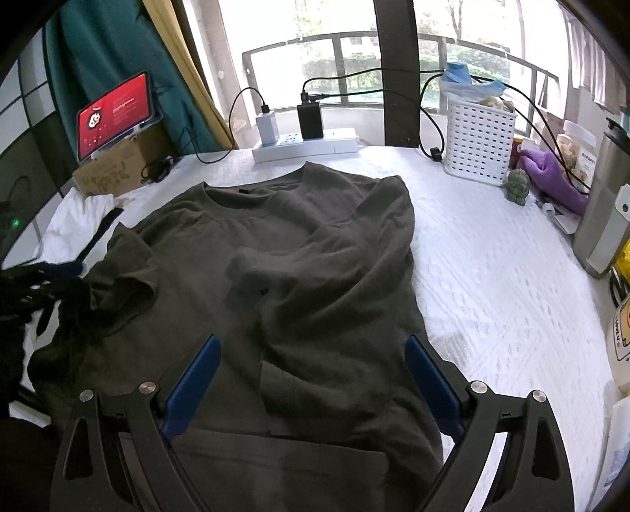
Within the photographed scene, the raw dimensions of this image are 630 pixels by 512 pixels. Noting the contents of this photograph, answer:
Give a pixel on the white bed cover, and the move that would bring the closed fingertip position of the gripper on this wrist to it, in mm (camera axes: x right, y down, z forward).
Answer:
[492,275], offset (157, -31, 41)

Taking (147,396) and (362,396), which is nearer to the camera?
(147,396)

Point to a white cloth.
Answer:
(79,220)

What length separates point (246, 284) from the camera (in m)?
0.20

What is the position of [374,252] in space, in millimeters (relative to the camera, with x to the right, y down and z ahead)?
(51, -14, 196)

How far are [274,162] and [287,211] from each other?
0.18 meters

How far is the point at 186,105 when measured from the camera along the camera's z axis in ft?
1.41

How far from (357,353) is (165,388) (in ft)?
0.37

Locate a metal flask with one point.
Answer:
[606,220]

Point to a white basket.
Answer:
(478, 145)

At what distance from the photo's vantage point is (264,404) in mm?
134

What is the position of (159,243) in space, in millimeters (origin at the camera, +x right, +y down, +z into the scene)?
(-201, -34, 274)

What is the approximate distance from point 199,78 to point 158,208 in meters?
0.28

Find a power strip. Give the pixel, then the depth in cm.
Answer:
(305, 143), 37.4 cm

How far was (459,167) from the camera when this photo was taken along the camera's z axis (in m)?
0.27

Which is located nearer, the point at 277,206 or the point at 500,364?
the point at 500,364

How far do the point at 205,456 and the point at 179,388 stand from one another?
0.303ft

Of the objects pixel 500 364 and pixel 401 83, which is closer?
pixel 500 364

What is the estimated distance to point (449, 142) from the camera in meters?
0.26

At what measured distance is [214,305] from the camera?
0.20 meters

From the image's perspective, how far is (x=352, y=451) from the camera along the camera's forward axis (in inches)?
4.01

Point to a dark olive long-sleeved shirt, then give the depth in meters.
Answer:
[276, 236], 0.246 meters

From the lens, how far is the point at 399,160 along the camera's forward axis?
0.34 m
